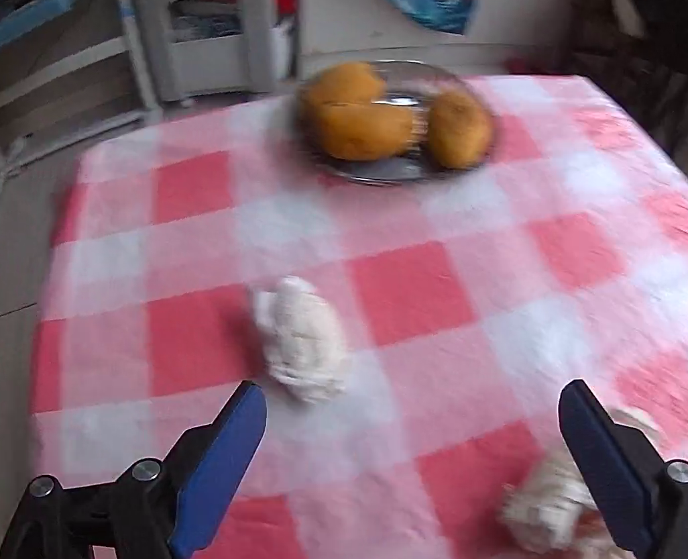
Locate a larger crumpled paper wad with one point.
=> (574,517)
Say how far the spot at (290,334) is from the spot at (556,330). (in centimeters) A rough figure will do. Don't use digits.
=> fourteen centimetres
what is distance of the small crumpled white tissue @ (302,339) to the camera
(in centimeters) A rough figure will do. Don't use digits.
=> nineteen centimetres
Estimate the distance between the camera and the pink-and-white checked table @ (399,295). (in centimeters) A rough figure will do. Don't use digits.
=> twenty-two centimetres
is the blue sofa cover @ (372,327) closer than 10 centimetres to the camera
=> not found
